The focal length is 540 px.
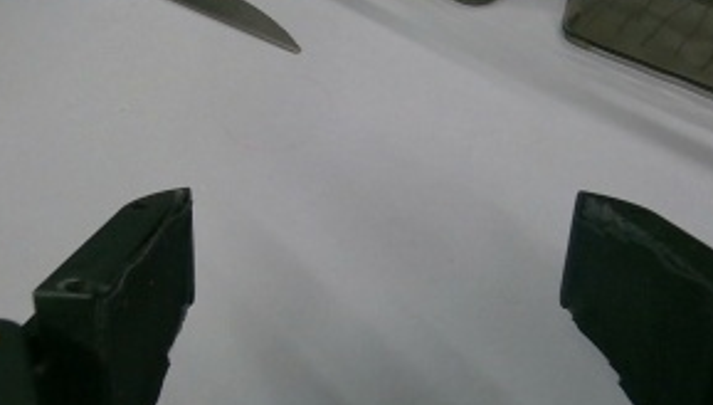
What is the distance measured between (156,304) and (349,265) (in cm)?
7.8

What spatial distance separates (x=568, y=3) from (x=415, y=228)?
0.345 ft

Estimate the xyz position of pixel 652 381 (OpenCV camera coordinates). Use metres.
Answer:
(0.041, 0.025, 0.078)

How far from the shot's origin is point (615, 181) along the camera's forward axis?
15.9 centimetres

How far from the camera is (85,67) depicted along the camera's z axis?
0.213m

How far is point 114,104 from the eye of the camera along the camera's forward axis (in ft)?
0.649

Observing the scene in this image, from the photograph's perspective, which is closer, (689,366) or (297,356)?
(689,366)

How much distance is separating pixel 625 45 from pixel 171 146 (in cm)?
16.0

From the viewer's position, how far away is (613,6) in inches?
7.15

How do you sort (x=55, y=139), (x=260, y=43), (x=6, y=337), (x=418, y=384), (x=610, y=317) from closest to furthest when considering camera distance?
(x=6, y=337), (x=610, y=317), (x=418, y=384), (x=55, y=139), (x=260, y=43)

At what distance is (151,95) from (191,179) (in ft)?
0.163

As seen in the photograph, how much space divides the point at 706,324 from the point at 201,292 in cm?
11.7

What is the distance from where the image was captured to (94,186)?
17.3 cm

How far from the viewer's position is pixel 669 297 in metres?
0.074

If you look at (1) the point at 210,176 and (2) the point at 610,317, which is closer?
(2) the point at 610,317

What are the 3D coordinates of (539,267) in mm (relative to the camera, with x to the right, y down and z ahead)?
(48, 17, 144)

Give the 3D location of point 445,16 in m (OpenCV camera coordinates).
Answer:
(0.035, -0.075, 0.215)

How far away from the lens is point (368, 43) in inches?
8.17

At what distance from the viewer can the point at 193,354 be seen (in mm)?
136

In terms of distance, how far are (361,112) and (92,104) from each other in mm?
104

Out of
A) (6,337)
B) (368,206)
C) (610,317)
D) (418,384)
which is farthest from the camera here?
(368,206)

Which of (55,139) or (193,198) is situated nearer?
(193,198)

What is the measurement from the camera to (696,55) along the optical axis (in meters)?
0.174
